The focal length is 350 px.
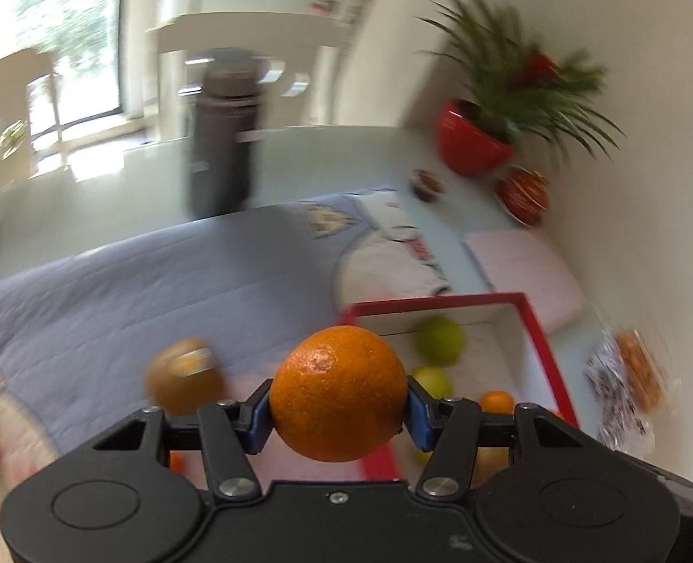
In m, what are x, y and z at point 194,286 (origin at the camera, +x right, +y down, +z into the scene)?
(-0.142, 0.003, 0.303)

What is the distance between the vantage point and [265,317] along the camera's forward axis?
314mm

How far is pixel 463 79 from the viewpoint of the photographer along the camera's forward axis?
0.58m

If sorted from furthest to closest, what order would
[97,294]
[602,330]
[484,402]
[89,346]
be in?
1. [602,330]
2. [484,402]
3. [97,294]
4. [89,346]

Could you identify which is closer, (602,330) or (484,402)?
(484,402)

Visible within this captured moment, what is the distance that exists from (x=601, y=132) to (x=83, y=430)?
2.305 ft

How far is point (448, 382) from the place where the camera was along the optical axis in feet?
0.95

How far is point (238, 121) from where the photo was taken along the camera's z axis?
0.908 ft

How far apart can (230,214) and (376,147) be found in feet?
1.09

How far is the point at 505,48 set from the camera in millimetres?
453

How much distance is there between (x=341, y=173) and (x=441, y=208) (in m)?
0.17

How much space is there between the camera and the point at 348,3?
23.55 inches

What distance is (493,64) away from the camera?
1.476 ft

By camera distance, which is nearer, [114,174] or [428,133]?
[114,174]

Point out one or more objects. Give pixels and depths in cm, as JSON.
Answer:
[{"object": "red-rimmed box", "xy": [545, 343], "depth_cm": 32.8}, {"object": "dark bottle", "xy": [222, 138], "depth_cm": 28.7}, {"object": "kiwi", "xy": [185, 374], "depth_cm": 22.1}, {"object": "snack bag", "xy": [631, 386], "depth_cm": 36.3}, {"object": "blue blanket", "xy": [126, 293], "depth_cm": 27.5}]

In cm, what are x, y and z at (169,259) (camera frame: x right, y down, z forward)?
(-16.9, -2.3, 30.4)

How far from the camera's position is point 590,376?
0.44 meters

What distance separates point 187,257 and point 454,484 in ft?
1.03
